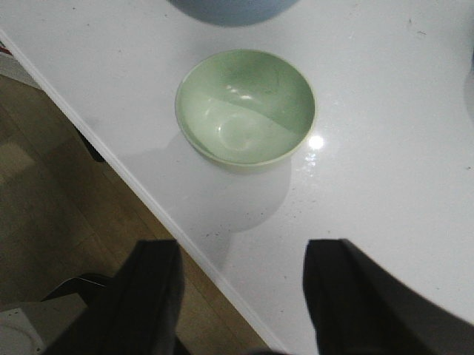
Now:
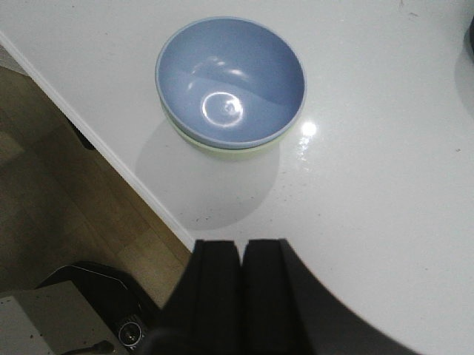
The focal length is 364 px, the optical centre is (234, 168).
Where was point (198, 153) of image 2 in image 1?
[208, 168]
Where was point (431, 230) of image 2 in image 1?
[442, 248]
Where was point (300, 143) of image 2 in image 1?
[310, 160]
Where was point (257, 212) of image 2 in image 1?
[266, 228]
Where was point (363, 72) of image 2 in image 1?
[372, 89]
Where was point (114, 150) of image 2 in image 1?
[126, 165]
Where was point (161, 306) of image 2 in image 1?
hidden
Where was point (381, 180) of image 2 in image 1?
[391, 198]
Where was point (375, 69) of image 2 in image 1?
[384, 87]
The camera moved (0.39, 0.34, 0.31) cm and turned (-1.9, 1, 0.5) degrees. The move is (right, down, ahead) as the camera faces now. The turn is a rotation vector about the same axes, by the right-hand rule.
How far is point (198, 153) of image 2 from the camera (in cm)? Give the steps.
In image 1: (208, 168)
Lens distortion: small
Corrected for the turn = (208, 168) rotated by (1.9, -1, -0.5) degrees = (202, 156)
Parallax in x = 202 - 198 = 4 px, too small to triangulate
Estimated depth ~ 37.1 cm
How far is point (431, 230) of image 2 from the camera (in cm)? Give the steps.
In image 1: (442, 248)
Lens distortion: small
Corrected for the turn = (442, 248) rotated by (1.9, -1, -0.5) degrees = (433, 233)
Parallax in y = 233 - 230 = 3 px, too small to triangulate
Estimated depth ~ 34.8 cm
